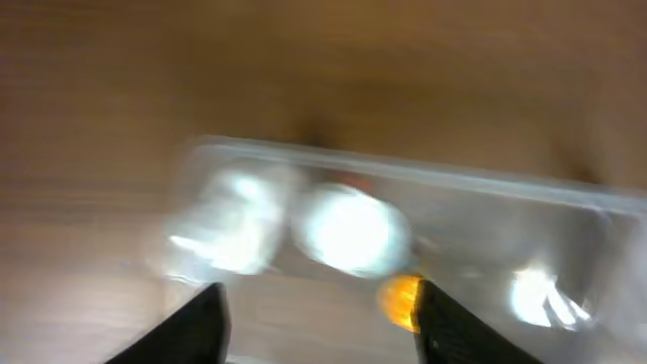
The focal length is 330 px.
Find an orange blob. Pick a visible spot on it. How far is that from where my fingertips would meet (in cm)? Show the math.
Where the fingertips would meet: pixel (321, 298), depth ≈ 9.5 cm
Orange blob: pixel (398, 301), depth ≈ 28.4 cm
Forward = object depth - fingertip depth = 28.4 - 9.5 = 18.9 cm
Right of the fingertips ≈ 6.5 cm
Down from the fingertips ≈ 7.0 cm
Straight-line distance = √(forward² + right² + down²) = √(18.9² + 6.5² + 7.0²) = 21.2 cm
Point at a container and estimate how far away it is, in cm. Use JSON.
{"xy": [485, 184], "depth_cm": 26.4}
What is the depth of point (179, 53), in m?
0.271
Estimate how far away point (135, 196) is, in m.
0.294
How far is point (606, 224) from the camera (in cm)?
25.9
